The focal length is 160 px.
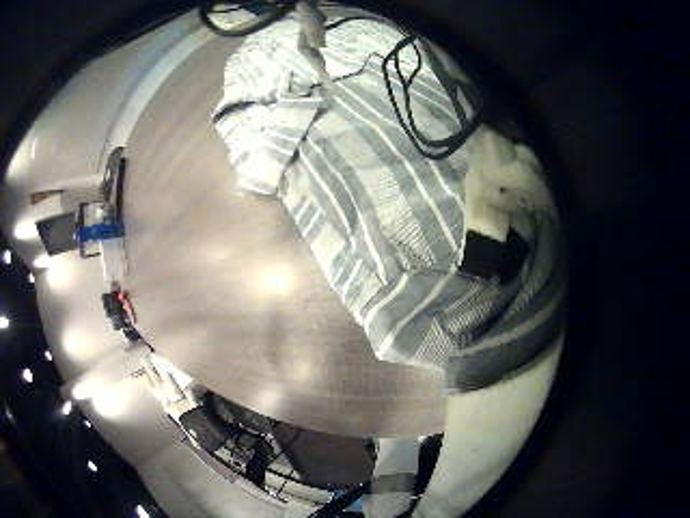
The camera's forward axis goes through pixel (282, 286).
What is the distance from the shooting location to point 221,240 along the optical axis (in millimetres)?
204

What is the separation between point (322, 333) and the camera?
166 mm

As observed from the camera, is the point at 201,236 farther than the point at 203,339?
No

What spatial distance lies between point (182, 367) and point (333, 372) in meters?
0.49

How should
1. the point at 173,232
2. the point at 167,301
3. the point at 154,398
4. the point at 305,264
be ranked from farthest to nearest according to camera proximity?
the point at 154,398, the point at 167,301, the point at 173,232, the point at 305,264

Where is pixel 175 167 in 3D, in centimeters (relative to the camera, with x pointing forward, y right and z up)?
(22.1, -19.6, 22.4)

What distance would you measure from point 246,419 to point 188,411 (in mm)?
463

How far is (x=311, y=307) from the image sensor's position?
16.5cm

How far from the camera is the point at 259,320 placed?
0.672 feet

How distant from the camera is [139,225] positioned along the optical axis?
14.21 inches

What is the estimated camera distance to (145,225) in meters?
0.33

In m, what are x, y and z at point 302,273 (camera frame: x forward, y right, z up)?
(0.160, 0.022, 0.014)

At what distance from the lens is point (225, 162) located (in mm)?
169

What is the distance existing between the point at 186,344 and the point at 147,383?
13.611ft

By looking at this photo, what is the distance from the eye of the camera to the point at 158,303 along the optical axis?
0.39 metres

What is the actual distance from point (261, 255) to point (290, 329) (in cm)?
9.1

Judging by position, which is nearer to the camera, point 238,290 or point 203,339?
point 238,290

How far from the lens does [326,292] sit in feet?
0.50

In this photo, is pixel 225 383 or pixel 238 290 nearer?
pixel 238 290

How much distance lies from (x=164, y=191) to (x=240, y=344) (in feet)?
1.09

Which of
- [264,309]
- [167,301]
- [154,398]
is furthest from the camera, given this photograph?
[154,398]

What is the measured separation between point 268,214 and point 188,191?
167 mm

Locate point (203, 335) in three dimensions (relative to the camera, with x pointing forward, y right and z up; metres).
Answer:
(0.291, -0.151, -0.095)
